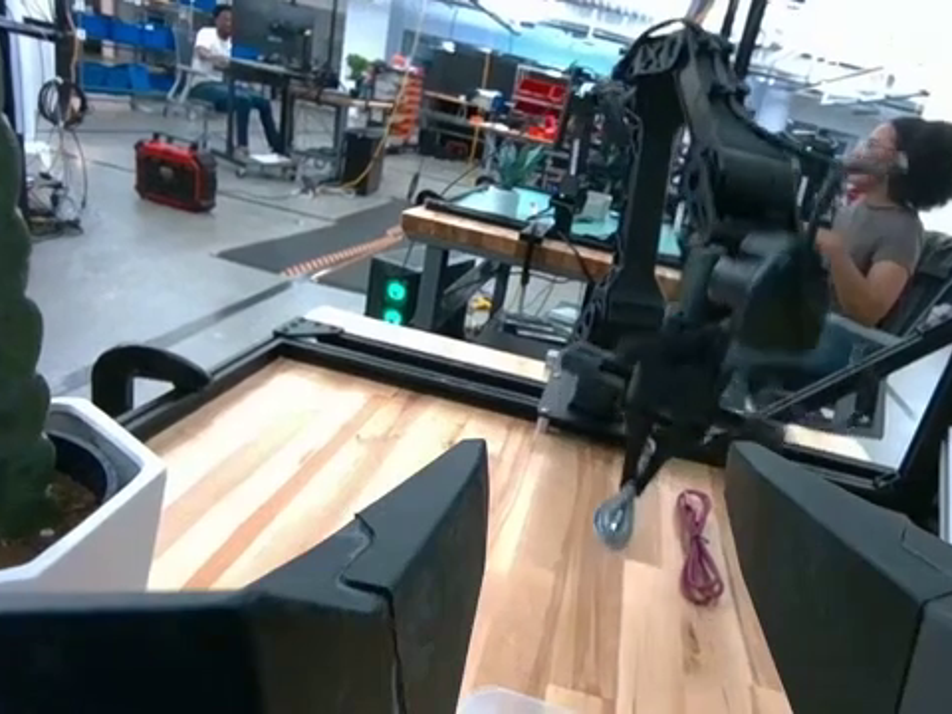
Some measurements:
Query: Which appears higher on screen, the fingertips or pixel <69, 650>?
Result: the fingertips
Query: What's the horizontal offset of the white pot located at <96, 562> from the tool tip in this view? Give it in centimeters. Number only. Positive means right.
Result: -20
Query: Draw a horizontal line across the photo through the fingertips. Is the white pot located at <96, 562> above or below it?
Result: below
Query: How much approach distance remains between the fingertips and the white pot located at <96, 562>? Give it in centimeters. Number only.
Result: 12
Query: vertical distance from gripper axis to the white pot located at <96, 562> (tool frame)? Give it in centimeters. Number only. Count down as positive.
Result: +11
